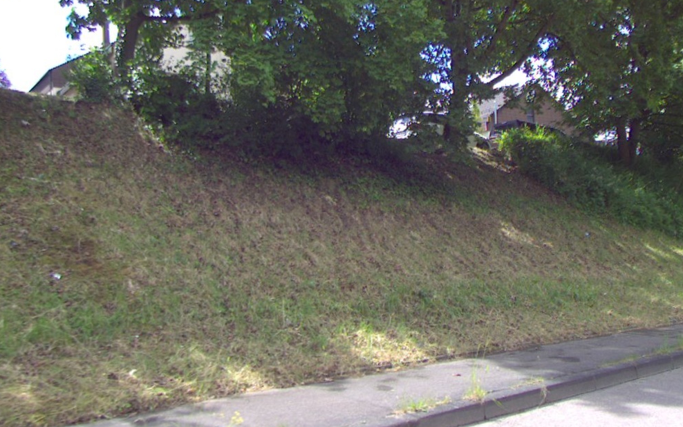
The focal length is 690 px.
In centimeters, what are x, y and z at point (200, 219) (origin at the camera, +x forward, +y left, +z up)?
(1031, 215, -8)

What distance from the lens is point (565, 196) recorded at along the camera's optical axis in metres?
20.2

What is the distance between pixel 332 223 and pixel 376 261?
4.31 feet

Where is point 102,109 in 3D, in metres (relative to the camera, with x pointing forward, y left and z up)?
(12.49, 4.41, 1.84)

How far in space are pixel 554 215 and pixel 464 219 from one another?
394cm

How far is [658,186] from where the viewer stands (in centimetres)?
2325

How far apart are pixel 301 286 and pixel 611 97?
1774cm

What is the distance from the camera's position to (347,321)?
8791 mm

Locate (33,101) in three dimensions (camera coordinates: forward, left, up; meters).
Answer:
(12.07, 5.52, 1.93)

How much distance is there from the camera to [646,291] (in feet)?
46.5

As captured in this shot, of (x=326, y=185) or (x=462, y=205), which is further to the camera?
(x=462, y=205)

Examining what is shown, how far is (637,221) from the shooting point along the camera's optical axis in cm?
2080

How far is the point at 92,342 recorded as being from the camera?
21.1 feet

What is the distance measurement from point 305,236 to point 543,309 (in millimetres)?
4036

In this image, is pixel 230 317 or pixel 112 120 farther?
pixel 112 120

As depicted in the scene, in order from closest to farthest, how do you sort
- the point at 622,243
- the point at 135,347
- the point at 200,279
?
the point at 135,347, the point at 200,279, the point at 622,243

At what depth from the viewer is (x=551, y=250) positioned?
14947mm

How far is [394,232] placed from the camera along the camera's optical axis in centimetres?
1258

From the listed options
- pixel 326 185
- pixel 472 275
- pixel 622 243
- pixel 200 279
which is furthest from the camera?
pixel 622 243

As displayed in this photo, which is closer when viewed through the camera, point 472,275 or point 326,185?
point 472,275

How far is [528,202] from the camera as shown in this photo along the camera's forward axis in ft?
59.7

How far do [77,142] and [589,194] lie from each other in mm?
14869

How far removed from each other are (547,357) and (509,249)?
6163 mm
